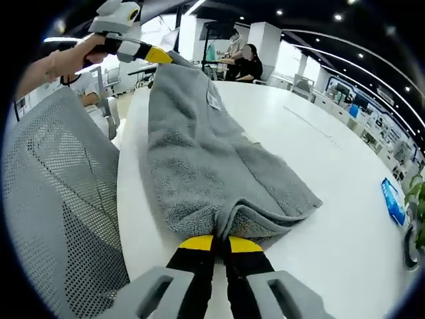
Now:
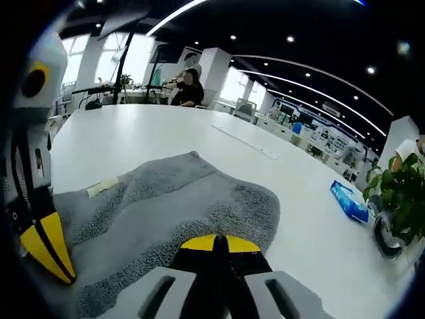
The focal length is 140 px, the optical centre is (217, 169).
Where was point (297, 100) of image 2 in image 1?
[352, 80]
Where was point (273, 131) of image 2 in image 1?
[332, 113]
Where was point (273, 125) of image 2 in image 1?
[330, 104]
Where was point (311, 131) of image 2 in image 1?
[367, 116]
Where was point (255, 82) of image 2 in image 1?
[309, 57]
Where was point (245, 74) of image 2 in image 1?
[297, 48]
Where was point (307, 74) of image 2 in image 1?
[360, 55]
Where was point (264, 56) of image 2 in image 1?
[314, 31]
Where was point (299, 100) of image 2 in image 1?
[354, 80]
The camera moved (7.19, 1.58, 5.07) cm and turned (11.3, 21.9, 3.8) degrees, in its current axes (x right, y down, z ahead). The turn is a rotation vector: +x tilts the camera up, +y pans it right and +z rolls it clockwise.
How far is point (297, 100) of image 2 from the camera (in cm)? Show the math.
In image 1: (352, 80)
Lens distortion: too large to triangulate
Estimated depth ≈ 532.4 cm
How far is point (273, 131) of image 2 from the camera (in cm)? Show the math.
In image 1: (332, 113)
Lens distortion: too large to triangulate
Estimated depth ≈ 247.7 cm
